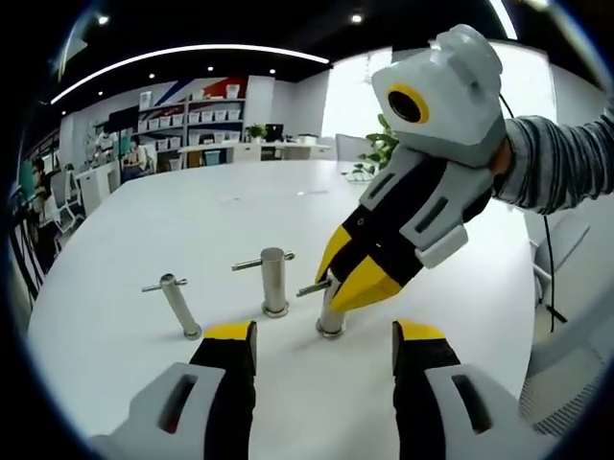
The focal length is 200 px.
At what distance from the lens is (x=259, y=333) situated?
15.6cm

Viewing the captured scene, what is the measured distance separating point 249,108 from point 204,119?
1.186 m

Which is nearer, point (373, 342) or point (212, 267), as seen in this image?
point (373, 342)

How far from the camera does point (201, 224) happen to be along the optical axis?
32.1cm

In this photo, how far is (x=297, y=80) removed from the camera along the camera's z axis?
4442mm

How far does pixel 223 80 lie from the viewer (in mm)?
3547

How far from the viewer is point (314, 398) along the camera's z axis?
0.110 m

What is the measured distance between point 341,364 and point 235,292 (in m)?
0.128

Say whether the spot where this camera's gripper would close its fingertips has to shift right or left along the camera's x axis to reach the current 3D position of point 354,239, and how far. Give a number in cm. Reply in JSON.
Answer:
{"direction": "right", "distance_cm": 2.0}

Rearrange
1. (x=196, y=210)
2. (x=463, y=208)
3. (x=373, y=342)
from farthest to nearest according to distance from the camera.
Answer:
(x=196, y=210) → (x=373, y=342) → (x=463, y=208)

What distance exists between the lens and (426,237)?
0.335ft

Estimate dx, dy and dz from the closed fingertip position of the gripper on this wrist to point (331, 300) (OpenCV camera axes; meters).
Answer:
(0.005, -0.011, 0.027)

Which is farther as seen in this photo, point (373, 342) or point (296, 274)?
point (296, 274)

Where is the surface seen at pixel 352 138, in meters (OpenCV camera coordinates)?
(0.242, -0.711, 1.373)

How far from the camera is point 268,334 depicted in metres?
0.157

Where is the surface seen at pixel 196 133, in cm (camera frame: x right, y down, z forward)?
(-281.7, -230.3, 359.0)

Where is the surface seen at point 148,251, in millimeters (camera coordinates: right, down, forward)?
(-260, 26, 226)

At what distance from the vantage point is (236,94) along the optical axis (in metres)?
3.740

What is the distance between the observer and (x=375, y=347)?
0.506 ft

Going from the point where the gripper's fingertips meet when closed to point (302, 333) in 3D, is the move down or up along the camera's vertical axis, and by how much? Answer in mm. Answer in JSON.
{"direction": "down", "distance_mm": 28}

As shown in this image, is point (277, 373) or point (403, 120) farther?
point (277, 373)

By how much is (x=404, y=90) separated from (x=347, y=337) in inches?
7.34

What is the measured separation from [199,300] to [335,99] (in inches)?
173.40

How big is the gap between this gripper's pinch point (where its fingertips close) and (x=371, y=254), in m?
0.055

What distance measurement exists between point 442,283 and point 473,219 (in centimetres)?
47.0

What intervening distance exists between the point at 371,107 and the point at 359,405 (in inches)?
141.89

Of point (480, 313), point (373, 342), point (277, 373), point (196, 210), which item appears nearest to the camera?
point (277, 373)
